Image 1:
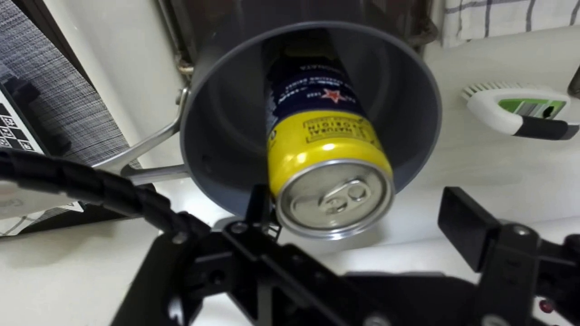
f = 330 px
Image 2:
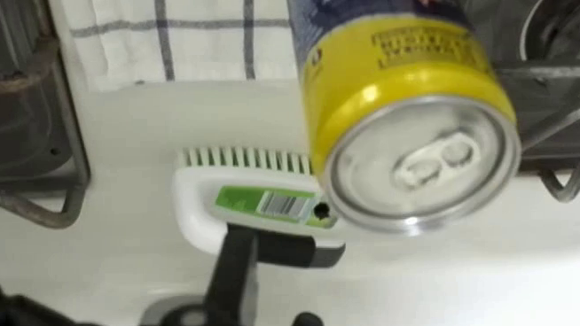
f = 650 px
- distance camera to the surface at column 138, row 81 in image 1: 28.9 centimeters.
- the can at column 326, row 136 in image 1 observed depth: 13.9 centimeters.
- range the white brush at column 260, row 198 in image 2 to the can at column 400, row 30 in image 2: 19.0 centimeters.
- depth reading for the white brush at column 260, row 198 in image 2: 35.5 centimeters.
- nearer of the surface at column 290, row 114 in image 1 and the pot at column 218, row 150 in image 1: The surface at column 290, row 114 in image 1.
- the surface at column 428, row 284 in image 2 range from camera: 44.6 centimeters.
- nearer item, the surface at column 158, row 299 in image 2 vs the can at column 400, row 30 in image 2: The can at column 400, row 30 in image 2.
